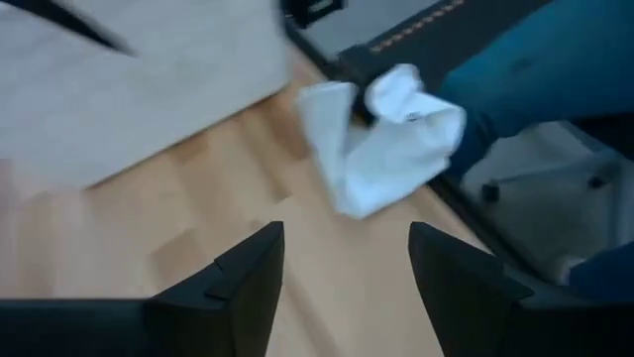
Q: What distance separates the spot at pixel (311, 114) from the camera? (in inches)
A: 11.1 inches
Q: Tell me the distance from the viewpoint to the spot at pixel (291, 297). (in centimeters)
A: 23.8 centimeters
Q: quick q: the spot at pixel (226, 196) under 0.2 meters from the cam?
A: No
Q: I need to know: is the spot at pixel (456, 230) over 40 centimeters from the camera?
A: No
